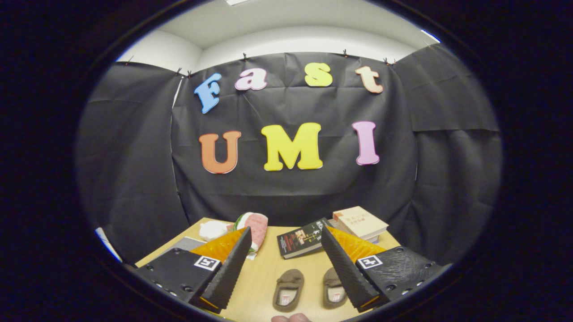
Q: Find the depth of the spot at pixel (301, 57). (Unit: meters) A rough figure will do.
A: 0.78 meters
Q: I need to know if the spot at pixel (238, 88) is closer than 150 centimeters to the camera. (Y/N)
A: Y
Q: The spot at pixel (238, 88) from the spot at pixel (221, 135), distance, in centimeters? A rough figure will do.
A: 41 centimeters
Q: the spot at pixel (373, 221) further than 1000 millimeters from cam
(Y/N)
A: N
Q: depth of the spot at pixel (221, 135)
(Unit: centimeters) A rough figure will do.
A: 90 centimeters
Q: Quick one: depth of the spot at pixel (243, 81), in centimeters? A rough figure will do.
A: 85 centimeters
